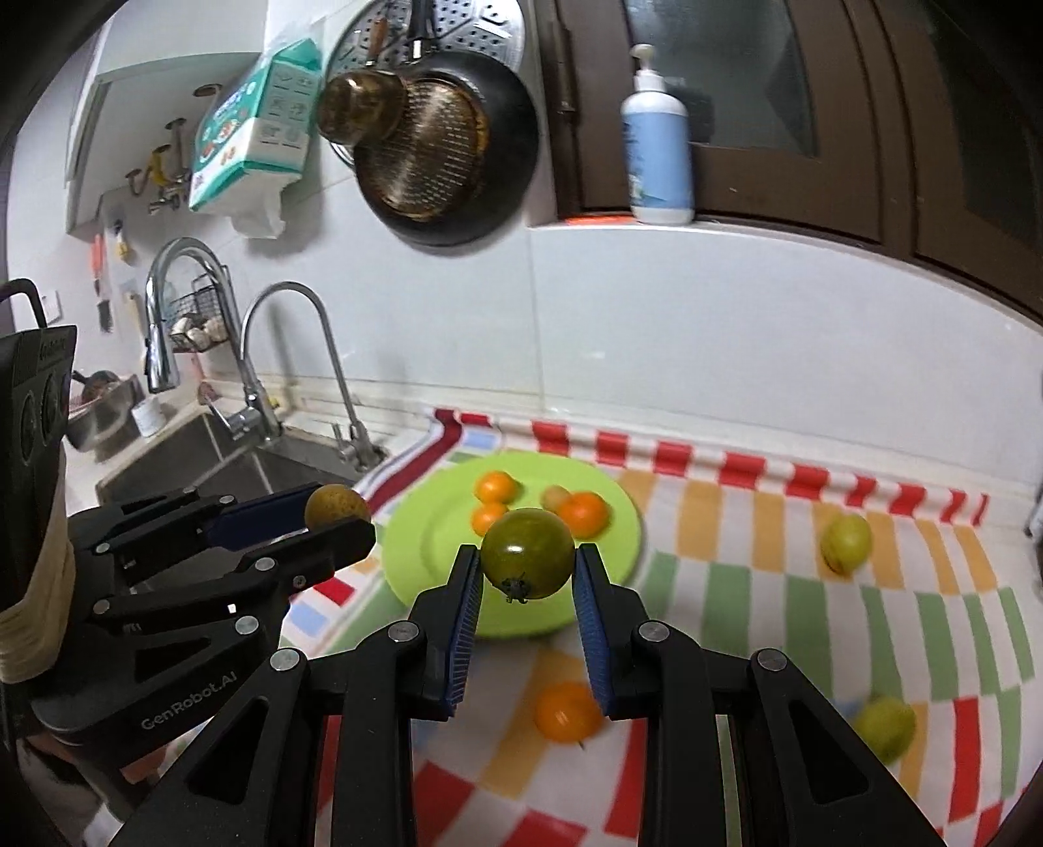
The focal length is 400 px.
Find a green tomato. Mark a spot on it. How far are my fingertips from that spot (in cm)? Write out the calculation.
Where the fingertips would meet: pixel (531, 559), depth ≈ 12.9 cm
Green tomato: pixel (528, 552), depth ≈ 11.0 cm
Ahead = object depth − fingertip depth = 11.0 − 12.9 = -1.9 cm
Right of the fingertips ≈ -0.1 cm
Down from the fingertips ≈ -0.7 cm
Distance = √(ahead² + right² + down²) = √((-1.9)² + (-0.1)² + (-0.7)²) = 2.0 cm
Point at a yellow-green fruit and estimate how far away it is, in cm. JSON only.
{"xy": [845, 543], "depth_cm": 24.8}
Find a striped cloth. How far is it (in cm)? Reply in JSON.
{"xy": [749, 587], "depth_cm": 27.3}
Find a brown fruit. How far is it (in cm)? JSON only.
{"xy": [336, 505], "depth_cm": 14.6}
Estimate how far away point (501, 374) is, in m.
0.464
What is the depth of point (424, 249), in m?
0.411
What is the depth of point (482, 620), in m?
0.266
